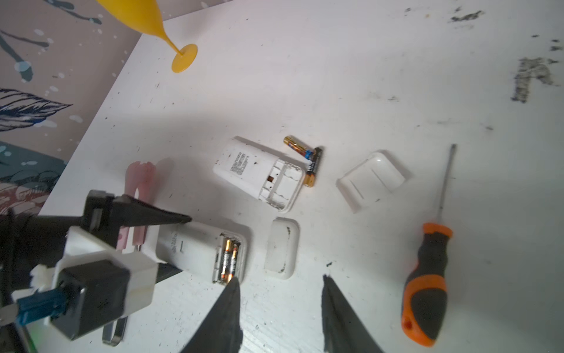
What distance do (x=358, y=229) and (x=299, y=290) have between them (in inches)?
3.12

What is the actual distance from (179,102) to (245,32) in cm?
18.0

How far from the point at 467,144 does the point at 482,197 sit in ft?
0.151

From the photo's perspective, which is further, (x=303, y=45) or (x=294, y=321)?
(x=303, y=45)

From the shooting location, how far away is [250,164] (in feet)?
0.806

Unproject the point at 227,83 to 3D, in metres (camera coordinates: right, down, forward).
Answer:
(-0.095, -0.148, 0.348)

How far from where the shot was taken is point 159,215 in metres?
0.216

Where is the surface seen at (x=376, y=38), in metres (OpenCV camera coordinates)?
(0.122, -0.162, 0.254)

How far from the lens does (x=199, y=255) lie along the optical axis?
0.229 metres

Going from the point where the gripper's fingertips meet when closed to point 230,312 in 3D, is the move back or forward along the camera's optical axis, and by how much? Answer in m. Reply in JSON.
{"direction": "back", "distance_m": 0.019}

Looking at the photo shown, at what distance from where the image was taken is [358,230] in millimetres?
190

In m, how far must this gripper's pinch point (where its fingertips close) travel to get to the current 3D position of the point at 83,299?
0.112

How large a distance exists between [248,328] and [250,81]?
12.36 inches

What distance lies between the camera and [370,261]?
0.583 ft

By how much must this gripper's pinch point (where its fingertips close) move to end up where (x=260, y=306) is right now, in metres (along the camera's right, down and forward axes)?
(-0.020, 0.077, 0.108)

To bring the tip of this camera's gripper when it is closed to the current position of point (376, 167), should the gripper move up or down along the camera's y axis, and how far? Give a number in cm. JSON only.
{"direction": "up", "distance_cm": 5.6}

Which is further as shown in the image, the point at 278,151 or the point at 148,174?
the point at 148,174

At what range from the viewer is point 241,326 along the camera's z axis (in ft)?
0.669

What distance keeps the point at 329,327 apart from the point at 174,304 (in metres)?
0.244

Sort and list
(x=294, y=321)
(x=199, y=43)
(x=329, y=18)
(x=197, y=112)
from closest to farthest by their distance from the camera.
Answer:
(x=294, y=321)
(x=329, y=18)
(x=197, y=112)
(x=199, y=43)

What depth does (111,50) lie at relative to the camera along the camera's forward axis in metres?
0.598

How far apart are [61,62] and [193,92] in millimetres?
445

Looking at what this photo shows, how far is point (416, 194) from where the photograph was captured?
0.592 ft

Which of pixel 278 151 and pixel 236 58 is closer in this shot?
pixel 278 151

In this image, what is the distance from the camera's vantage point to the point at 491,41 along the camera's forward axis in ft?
0.649

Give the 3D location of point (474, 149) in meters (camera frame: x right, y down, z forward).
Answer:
(0.170, -0.019, 0.174)

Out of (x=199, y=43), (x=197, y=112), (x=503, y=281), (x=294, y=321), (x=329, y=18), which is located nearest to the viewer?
(x=503, y=281)
